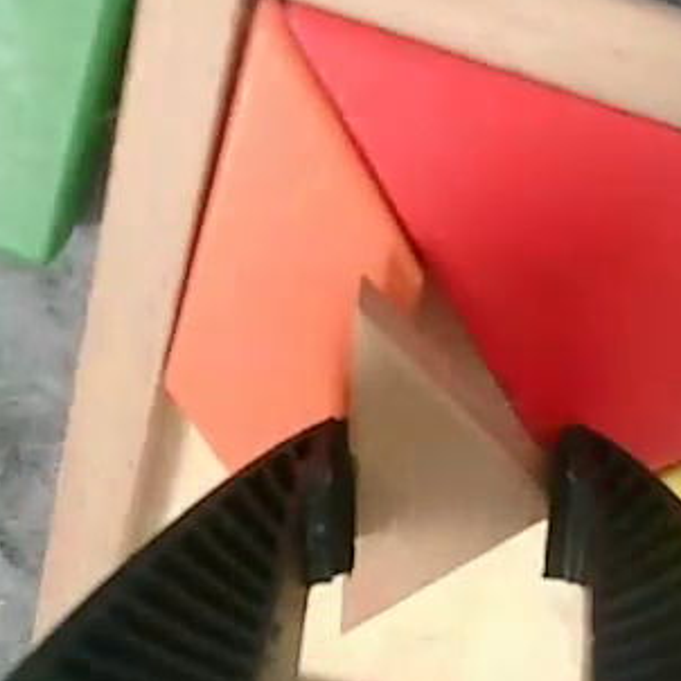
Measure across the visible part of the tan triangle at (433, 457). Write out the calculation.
Actual size: about 2.2 cm
Endpoints: (356, 455), (543, 460)
Size in the image = sqrt((543 - 356)^2 + (460 - 455)^2) = 187 px
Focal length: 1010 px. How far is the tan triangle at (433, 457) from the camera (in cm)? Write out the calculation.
Distance = focal length * actual size / size in the image = 1010 * 2.2 / 187 = 11.9 cm
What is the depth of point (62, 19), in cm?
10.2
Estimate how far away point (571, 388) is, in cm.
12.1
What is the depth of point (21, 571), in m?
0.150
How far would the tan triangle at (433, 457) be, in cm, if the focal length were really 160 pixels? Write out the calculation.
Distance = focal length * actual size / size in the image = 160 * 2.2 / 187 = 1.9 cm
